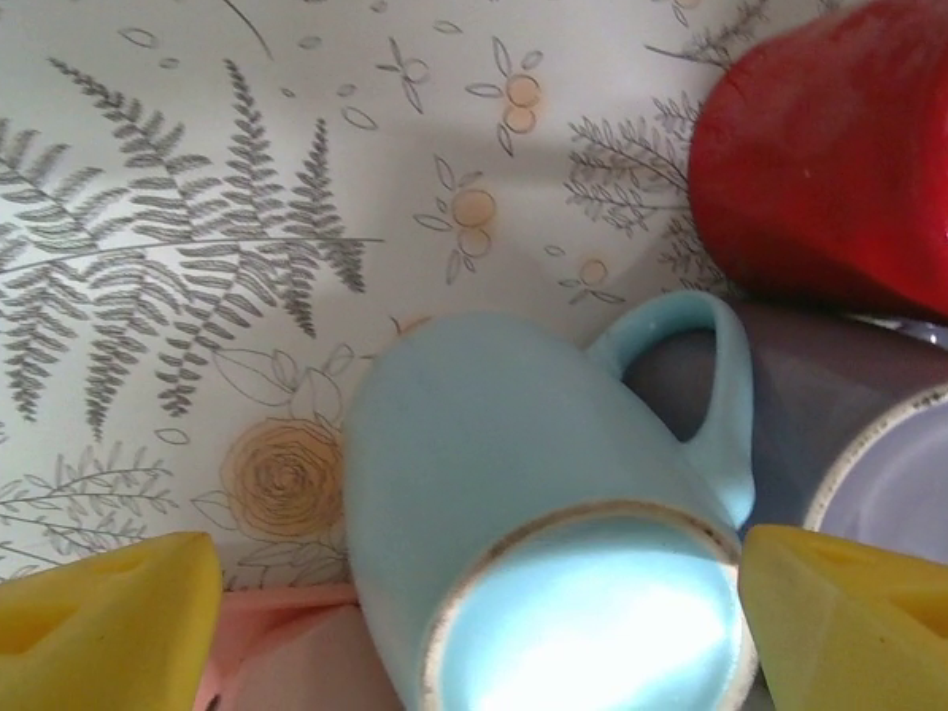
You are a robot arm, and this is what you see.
[request] which way should the gripper go, right or left, to give the purple cup at (863, 405) more room?
[reply] left
[request] The blue mug is the target. Which way does the purple cup at (863, 405) have to move in the image to reach it, right or left?
[reply] left
[request] In the camera's frame, what displacement brings the blue mug at (545, 548) to where the red cup at (831, 167) is? Give left/right, up/down and forward/back. Give it in millimetres.
[reply] right: 72 / up: 69 / forward: 50
[request] After a forward step of 20 millimetres, would the gripper's fingertips sit beyond the purple cup at (863, 405)?
[reply] nope
[request] which way does the purple cup at (863, 405) move in the image to get to the blue mug, up or down?
[reply] down
